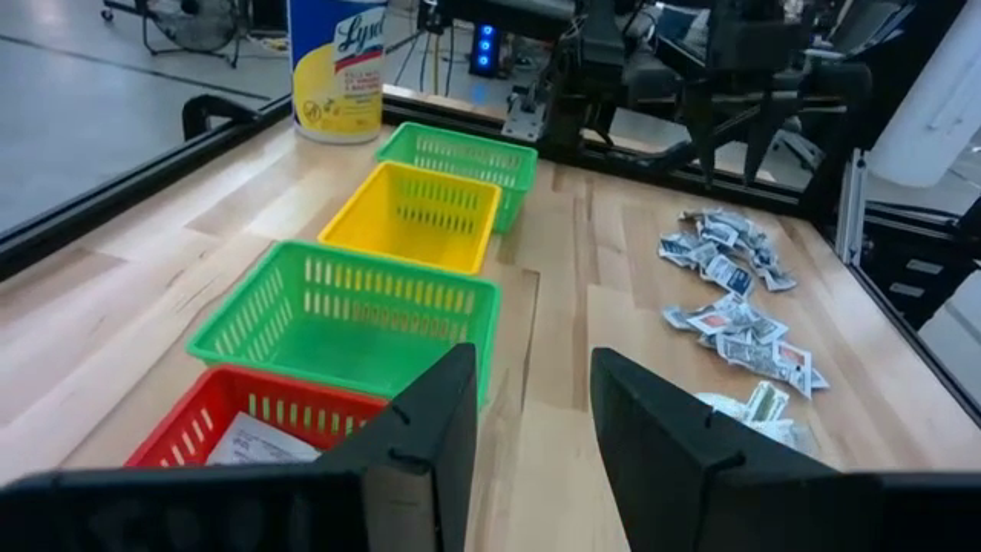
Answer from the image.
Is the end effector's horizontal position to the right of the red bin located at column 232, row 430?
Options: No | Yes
Yes
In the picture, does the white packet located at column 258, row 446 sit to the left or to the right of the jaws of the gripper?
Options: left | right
left
